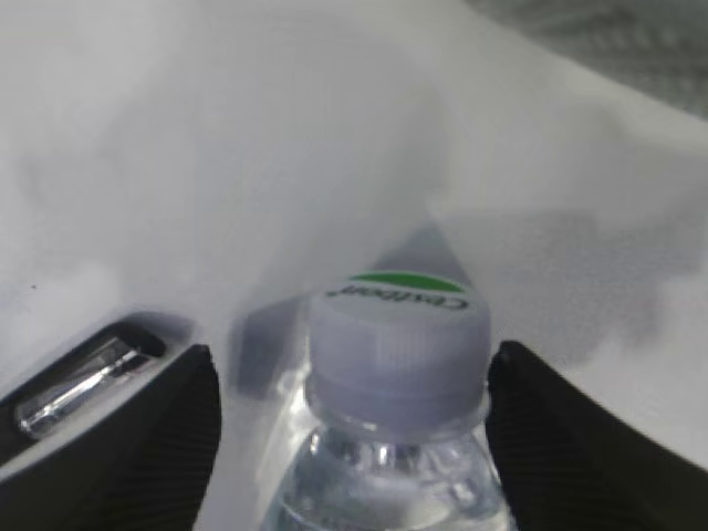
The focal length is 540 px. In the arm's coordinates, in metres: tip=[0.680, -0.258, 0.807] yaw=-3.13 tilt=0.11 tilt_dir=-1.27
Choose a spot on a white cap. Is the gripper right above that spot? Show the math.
White cap: at (399, 337)
Spot straight below the gripper: (351, 358)
Offset right in the picture ≈ 0.008 m
Offset up in the picture ≈ 0.019 m
Picture right, in the arm's axes = (cos(yaw), sin(yaw)) = (cos(-3.13), sin(-3.13)) = (-1.000, -0.012)
Picture up, in the arm's axes = (-sin(yaw), cos(yaw)) = (0.012, -1.000)
Move = offset right * picture right + offset up * picture up = 0.008 * (-1.000, -0.012) + 0.019 * (0.012, -1.000) = (-0.008, -0.019) m
Target = tip + move = (0.680, -0.258) + (-0.008, -0.019) = (0.672, -0.277) m
Length of the move = sqrt((-0.008)^2 + (-0.019)^2) = 0.021 m
Lined up (within 0.02 m)? 0.021 >= 0.02, so no
